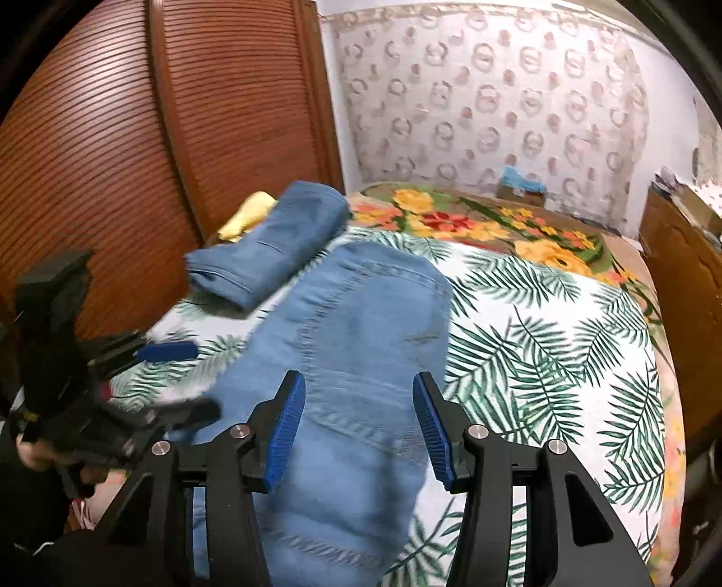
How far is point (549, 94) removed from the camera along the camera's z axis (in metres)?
1.14

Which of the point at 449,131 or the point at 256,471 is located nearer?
the point at 256,471

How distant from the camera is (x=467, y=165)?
175.9 centimetres

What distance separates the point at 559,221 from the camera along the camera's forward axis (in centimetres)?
108.2

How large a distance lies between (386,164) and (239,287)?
2037 millimetres

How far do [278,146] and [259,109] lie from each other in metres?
0.18

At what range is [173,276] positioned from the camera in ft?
2.56

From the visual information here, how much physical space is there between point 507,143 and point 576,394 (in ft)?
6.17

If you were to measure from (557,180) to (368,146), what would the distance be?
1.39 m

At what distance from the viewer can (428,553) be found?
0.17m

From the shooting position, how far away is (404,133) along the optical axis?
1.82 m

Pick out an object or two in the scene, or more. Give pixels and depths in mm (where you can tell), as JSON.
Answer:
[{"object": "leaf-print bedspread", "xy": [563, 325], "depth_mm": 331}, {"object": "jeans", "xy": [361, 325]}]

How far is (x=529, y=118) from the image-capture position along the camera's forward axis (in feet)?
4.36

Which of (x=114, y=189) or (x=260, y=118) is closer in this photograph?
(x=114, y=189)

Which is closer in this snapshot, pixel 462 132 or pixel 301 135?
pixel 301 135

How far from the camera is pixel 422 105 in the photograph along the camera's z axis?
161.9 centimetres

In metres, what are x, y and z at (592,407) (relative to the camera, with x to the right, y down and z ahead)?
(0.263, 0.105, 0.238)

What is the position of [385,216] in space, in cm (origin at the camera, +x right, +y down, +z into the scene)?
(12.0, -37.4, 112.4)
